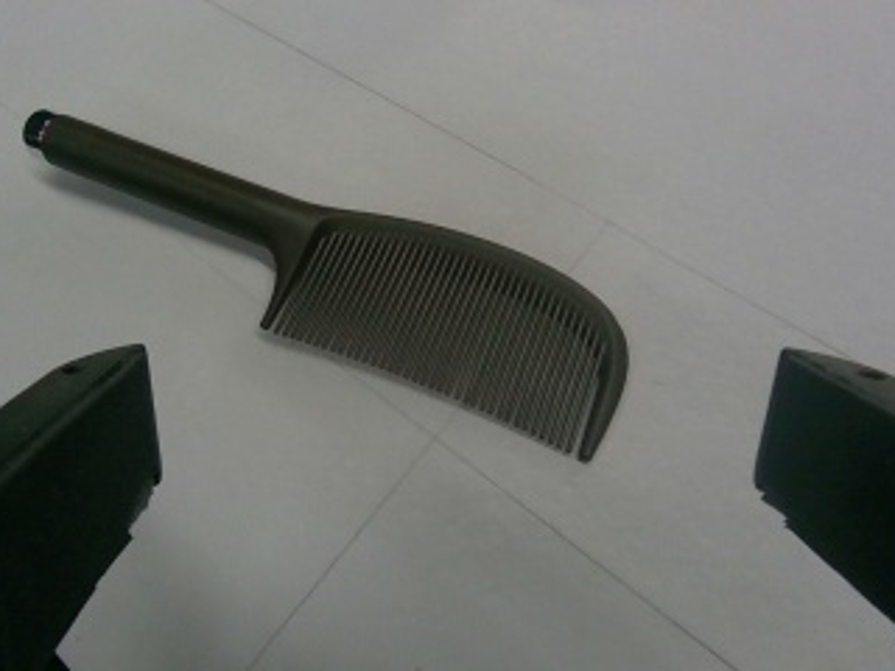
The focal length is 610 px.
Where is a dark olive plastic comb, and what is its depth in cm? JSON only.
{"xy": [401, 294], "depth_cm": 18.9}
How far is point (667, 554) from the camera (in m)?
0.16
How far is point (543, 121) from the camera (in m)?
0.22
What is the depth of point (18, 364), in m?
0.20
